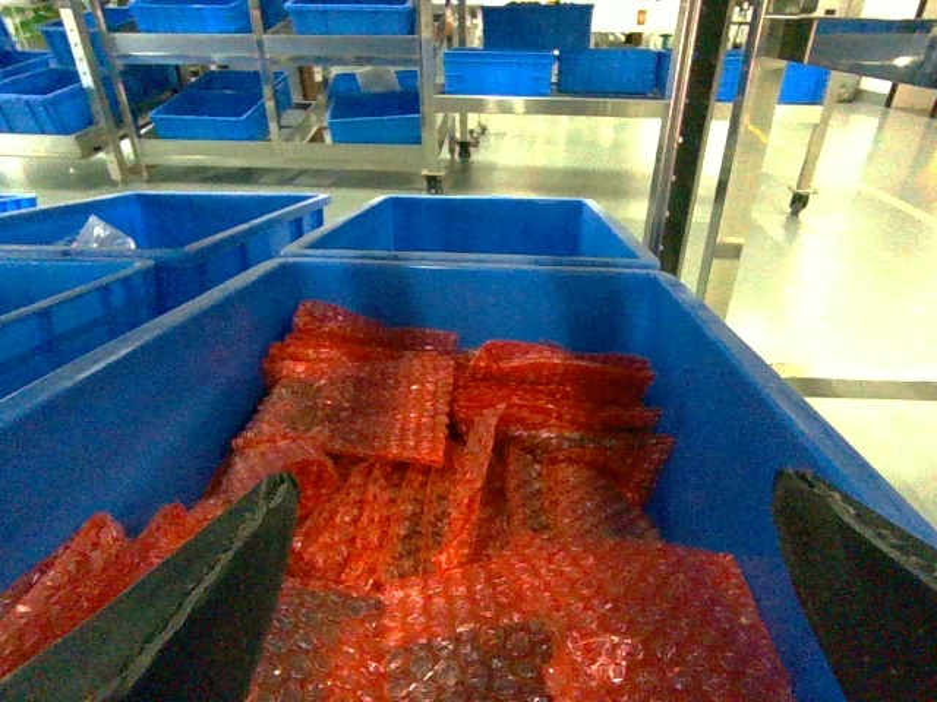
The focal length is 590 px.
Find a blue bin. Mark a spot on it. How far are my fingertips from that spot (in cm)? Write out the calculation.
Where the fingertips would meet: at (531, 495), depth ≈ 10.1 cm
Blue bin: at (401, 227), depth ≈ 94.5 cm
Ahead = object depth - fingertip depth = 94.5 - 10.1 = 84.4 cm
Right of the fingertips ≈ -13.4 cm
Down from the fingertips ≈ -24.4 cm
Straight-line distance = sqrt(ahead^2 + right^2 + down^2) = sqrt(84.4^2 + (-13.4)^2 + (-24.4)^2) = 88.9 cm
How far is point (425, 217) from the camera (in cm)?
95.0
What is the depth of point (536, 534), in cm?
31.0
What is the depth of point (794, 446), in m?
0.237
